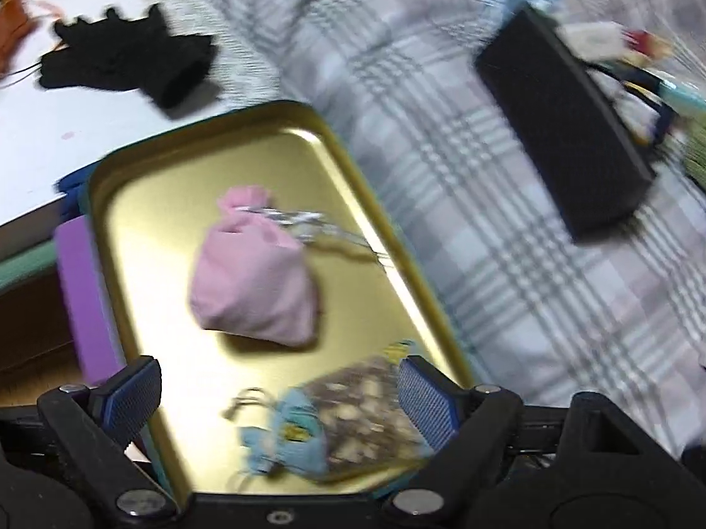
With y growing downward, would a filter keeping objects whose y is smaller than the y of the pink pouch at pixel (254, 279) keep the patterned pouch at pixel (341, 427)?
no

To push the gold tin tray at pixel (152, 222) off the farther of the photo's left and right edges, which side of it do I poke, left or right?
left

